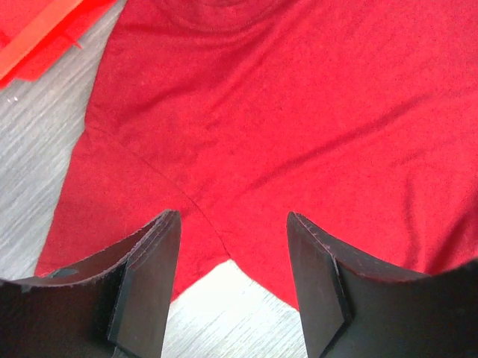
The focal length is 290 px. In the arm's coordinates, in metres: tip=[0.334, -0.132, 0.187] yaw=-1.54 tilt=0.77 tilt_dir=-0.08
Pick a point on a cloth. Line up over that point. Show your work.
Cloth: at (237, 115)
Going straight down, the gripper lands at: (217, 179)
Error right in the image ≈ 0.021 m
Error up in the image ≈ 0.067 m
Image right, in the arm's axes = (cos(yaw), sin(yaw)) = (cos(-1.54), sin(-1.54)) = (0.031, -1.000)
Image up, in the arm's axes = (-sin(yaw), cos(yaw)) = (1.000, 0.031)
Move = error right × image right + error up × image up = 0.021 × (0.031, -1.000) + 0.067 × (1.000, 0.031) = (0.068, -0.019) m
New position = tip + move = (0.334, -0.132) + (0.068, -0.019) = (0.402, -0.151) m
Length of the move = √(0.068² + (-0.019)²) = 0.071 m
Lined up already (within 0.02 m)? 0.071 ≥ 0.02, so no
